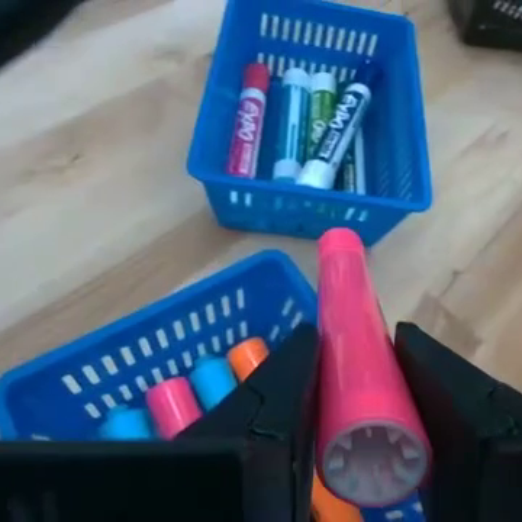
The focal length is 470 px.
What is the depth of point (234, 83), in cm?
28.0
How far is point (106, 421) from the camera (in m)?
0.190
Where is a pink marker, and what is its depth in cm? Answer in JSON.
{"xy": [373, 442], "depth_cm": 7.7}
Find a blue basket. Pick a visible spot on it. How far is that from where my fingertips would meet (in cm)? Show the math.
Where the fingertips would meet: pixel (360, 347), depth: about 11.0 cm
Blue basket: pixel (315, 35), depth: about 30.0 cm
Ahead = object depth - fingertip depth = 30.0 - 11.0 = 19.0 cm
Right of the fingertips: about -1.1 cm
Down from the fingertips: about -16.7 cm
Distance = sqrt(ahead^2 + right^2 + down^2) = sqrt(19.0^2 + (-1.1)^2 + (-16.7)^2) = 25.3 cm
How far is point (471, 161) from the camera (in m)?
0.321
